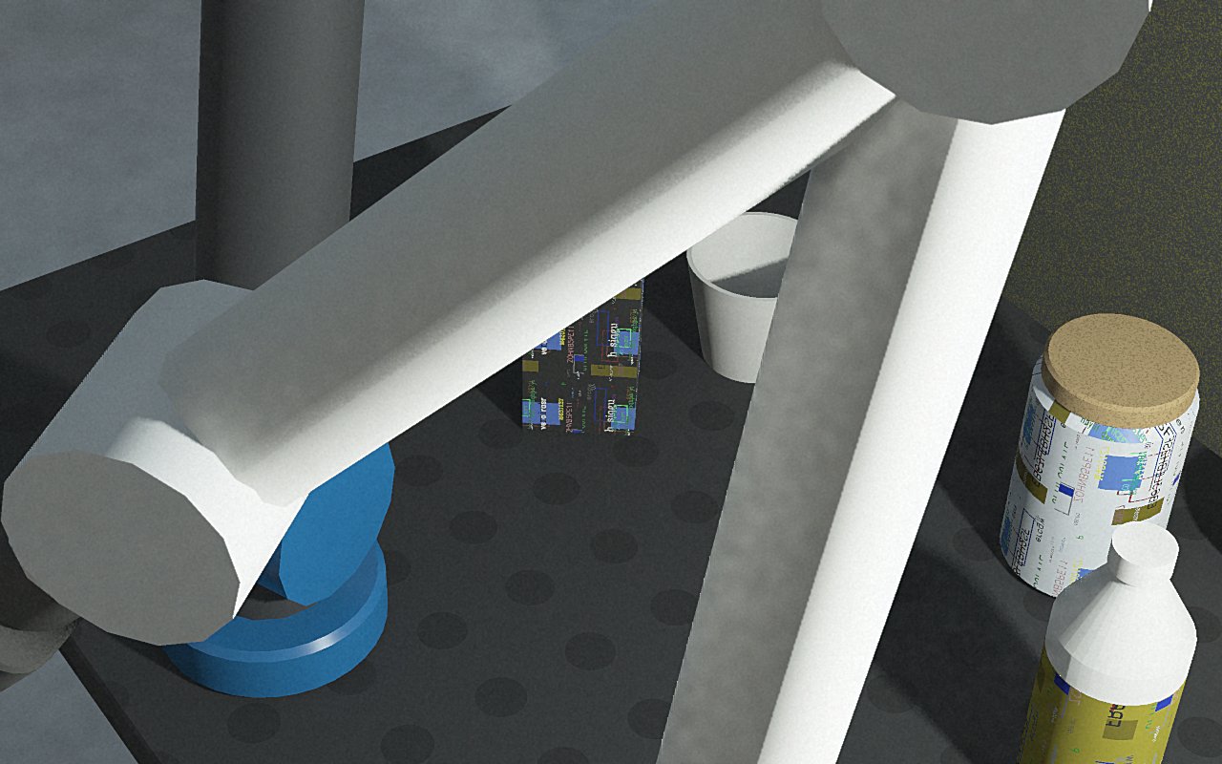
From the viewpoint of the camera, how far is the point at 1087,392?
1.11 m

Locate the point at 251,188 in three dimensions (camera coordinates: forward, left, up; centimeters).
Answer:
(98.3, 16.4, 8.8)

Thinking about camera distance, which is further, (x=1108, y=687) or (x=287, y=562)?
(x=287, y=562)

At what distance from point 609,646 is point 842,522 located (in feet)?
1.92

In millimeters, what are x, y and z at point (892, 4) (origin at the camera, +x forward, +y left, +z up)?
(474, -62, 83)

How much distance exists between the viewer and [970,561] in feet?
4.01

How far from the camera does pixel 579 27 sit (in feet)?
9.20

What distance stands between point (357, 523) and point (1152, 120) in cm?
65.6

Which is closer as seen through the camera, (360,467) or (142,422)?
(142,422)

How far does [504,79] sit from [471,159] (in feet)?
7.18

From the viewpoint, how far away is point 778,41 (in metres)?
0.49

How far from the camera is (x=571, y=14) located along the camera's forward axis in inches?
111.30

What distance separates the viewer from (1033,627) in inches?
46.62

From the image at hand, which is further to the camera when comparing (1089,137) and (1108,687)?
(1089,137)

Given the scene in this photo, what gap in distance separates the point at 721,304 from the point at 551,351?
0.363 feet

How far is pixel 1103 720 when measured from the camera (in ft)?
3.32

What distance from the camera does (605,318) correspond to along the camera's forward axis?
4.057 feet

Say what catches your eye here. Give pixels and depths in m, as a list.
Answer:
- jar (1097,444): 1.119 m
